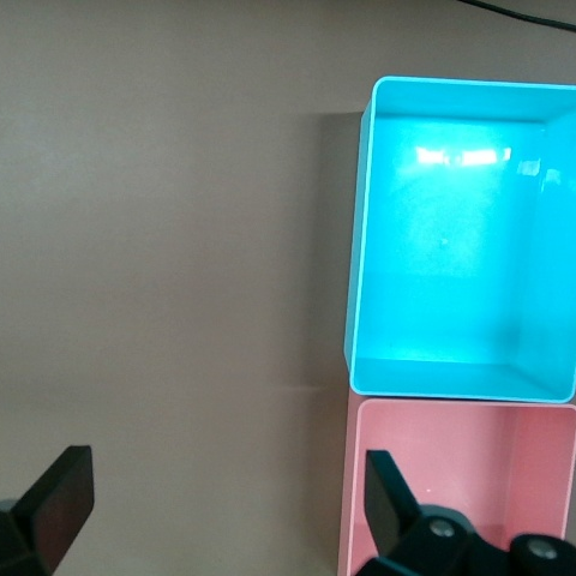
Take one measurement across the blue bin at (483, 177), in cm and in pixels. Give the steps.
Physical span ≈ 32.4 cm
Opposite edges: (469, 397), (493, 81)
Span in the image = √((493 − 469)² + (397 − 81)²) = 317 px
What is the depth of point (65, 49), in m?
0.535
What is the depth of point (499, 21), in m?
0.527
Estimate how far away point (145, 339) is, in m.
0.587
